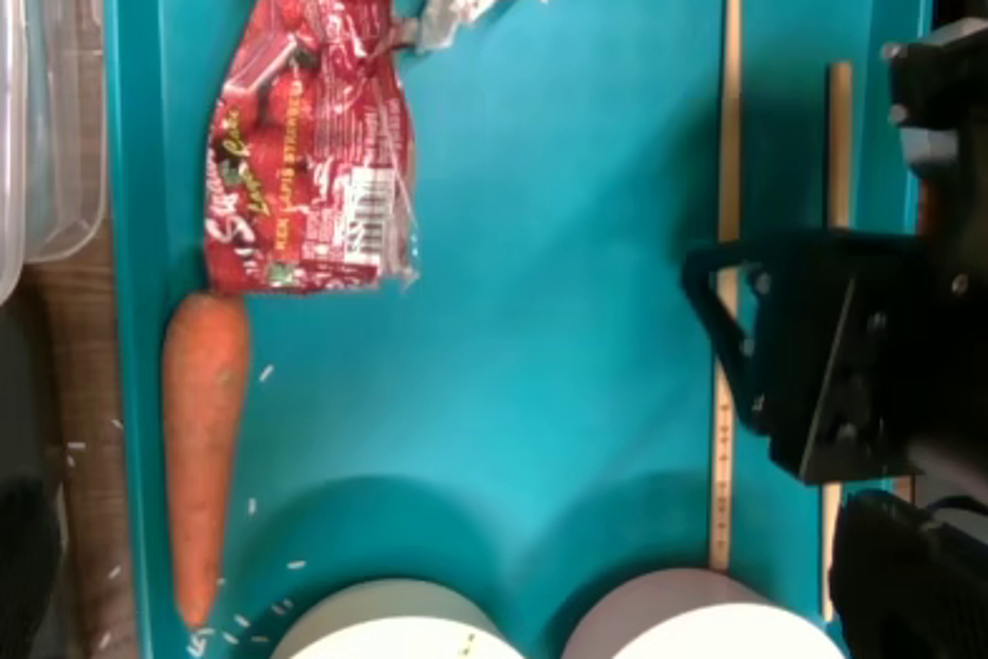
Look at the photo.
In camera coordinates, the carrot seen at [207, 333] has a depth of 27.8 centimeters.
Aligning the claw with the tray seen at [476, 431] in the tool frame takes 1.1 centimeters right and 14.1 centimeters down.
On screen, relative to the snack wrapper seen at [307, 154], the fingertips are lower.
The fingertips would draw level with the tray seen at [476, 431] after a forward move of 18.6 centimeters.
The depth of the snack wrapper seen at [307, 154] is 27.8 centimeters.
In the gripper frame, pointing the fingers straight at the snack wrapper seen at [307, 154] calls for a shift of 4.7 centimeters left and 2.7 centimeters down.
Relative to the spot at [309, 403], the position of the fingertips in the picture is lower.
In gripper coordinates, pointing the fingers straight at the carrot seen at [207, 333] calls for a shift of 8.2 centimeters left and 8.1 centimeters down.
